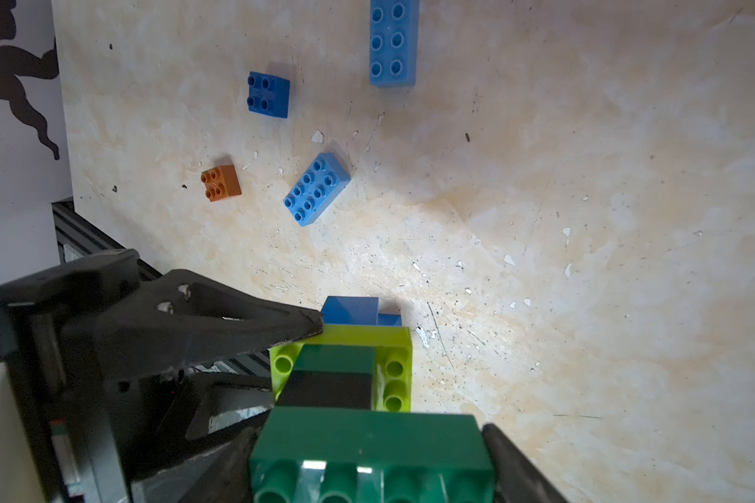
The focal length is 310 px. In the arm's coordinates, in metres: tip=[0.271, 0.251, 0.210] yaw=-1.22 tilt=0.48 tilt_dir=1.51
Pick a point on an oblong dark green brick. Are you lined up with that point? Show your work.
Oblong dark green brick: at (371, 481)
Spot straight below the gripper: (369, 445)
Error right in the image: about 0.007 m
Error up in the image: about 0.003 m
Image right, in the arm's axes = (cos(yaw), sin(yaw)) = (cos(-1.22), sin(-1.22)) = (0.344, -0.939)
Image up, in the arm's axes = (-sin(yaw), cos(yaw)) = (0.939, 0.344)
Move = error right * image right + error up * image up = 0.007 * (0.344, -0.939) + 0.003 * (0.939, 0.344) = (0.005, -0.006) m
Goal = tip + move = (0.271, 0.251) + (0.005, -0.006) = (0.276, 0.245) m
Distance to move = sqrt(0.005^2 + (-0.006)^2) = 0.008 m
Lined up (within 0.02 m)? 0.008 < 0.02, so yes
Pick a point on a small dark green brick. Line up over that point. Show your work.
Small dark green brick: at (337, 358)
Spot straight below the gripper: (369, 445)
Error right in the image: about -0.028 m
Error up in the image: about 0.006 m
Image right, in the arm's axes = (cos(yaw), sin(yaw)) = (cos(-1.22), sin(-1.22)) = (0.344, -0.939)
Image up, in the arm's axes = (-sin(yaw), cos(yaw)) = (0.939, 0.344)
Move = error right * image right + error up * image up = -0.028 * (0.344, -0.939) + 0.006 * (0.939, 0.344) = (-0.004, 0.028) m
Goal = tip + move = (0.271, 0.251) + (-0.004, 0.028) = (0.267, 0.279) m
Distance to move = sqrt((-0.004)^2 + 0.028^2) = 0.028 m
Lined up before the move (within 0.02 m)? 0.028 >= 0.02, so no
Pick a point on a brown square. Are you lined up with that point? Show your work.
Brown square: at (220, 182)
Spot straight below the gripper: (369, 445)
Error right in the image: about -0.263 m
Error up in the image: about 0.065 m
Image right, in the arm's axes = (cos(yaw), sin(yaw)) = (cos(-1.22), sin(-1.22)) = (0.344, -0.939)
Image up, in the arm's axes = (-sin(yaw), cos(yaw)) = (0.939, 0.344)
Move = error right * image right + error up * image up = -0.263 * (0.344, -0.939) + 0.065 * (0.939, 0.344) = (-0.029, 0.269) m
Goal = tip + move = (0.271, 0.251) + (-0.029, 0.269) = (0.242, 0.520) m
Distance to move = sqrt((-0.029)^2 + 0.269^2) = 0.271 m
Lined up (within 0.02 m)? 0.271 >= 0.02, so no
